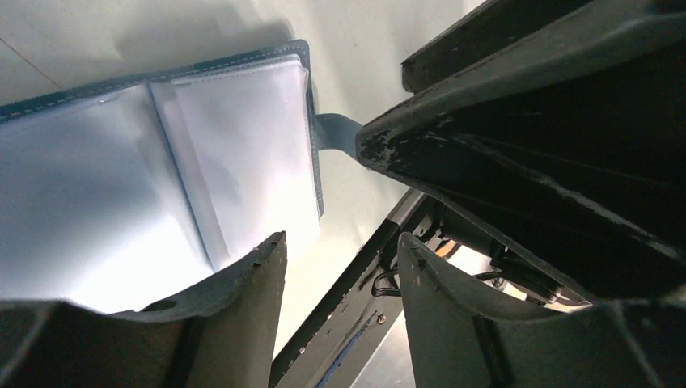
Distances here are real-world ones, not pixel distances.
Quick check: how far is point (x=386, y=206) from point (x=218, y=59)?
~0.183 meters

How far apart, point to point, are point (x=426, y=48) and point (x=251, y=178)?
~0.091 meters

Depth to point (x=426, y=48), please.
~0.115 meters

